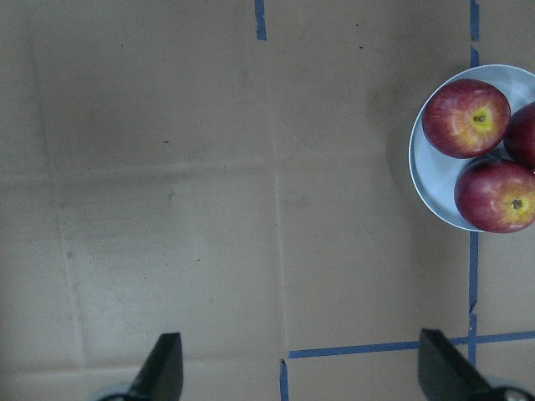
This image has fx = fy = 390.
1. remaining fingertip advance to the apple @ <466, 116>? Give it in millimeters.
approx. 222 millimeters
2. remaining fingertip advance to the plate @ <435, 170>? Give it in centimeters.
approx. 28.9 centimeters
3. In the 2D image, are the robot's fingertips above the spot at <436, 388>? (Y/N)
Y
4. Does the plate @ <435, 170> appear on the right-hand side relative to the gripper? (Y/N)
Y
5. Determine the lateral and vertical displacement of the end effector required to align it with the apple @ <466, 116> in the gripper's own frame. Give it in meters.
0.177 meters right, then 0.119 meters up
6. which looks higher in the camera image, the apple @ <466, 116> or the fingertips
the apple @ <466, 116>
